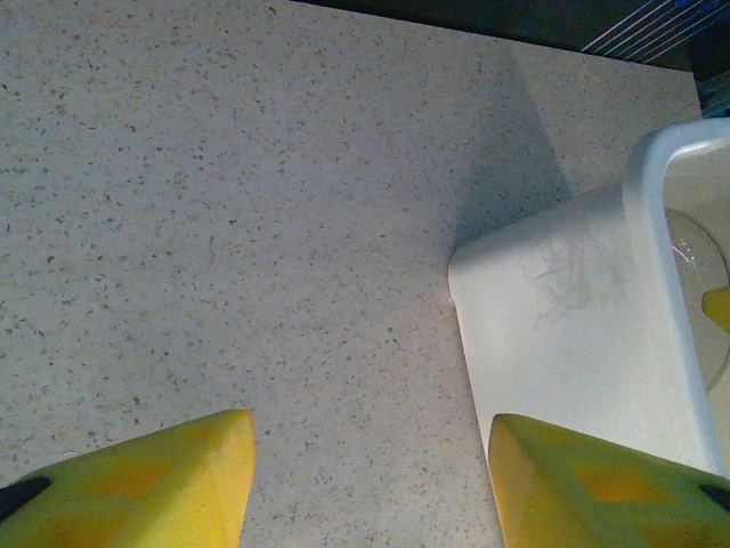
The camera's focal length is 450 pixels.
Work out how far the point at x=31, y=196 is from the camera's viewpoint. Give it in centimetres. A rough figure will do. 24cm
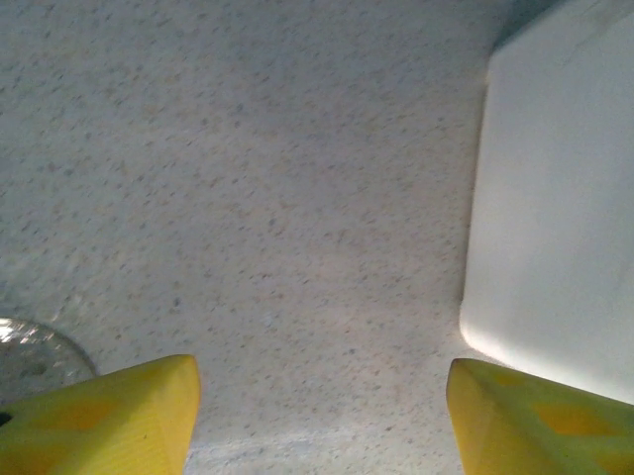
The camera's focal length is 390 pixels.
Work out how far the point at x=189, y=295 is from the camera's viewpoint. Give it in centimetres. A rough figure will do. 26cm
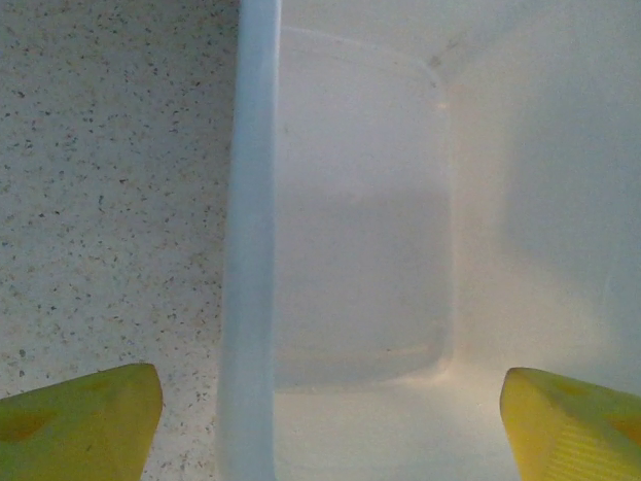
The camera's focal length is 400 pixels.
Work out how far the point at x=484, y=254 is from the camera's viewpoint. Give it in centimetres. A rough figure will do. 34cm
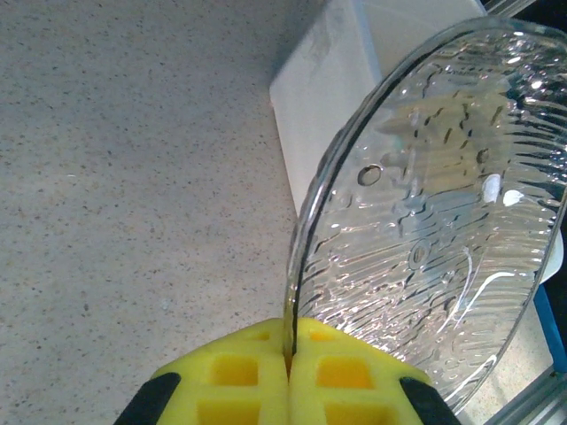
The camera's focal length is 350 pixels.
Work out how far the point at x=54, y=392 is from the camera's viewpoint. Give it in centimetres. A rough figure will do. 26cm
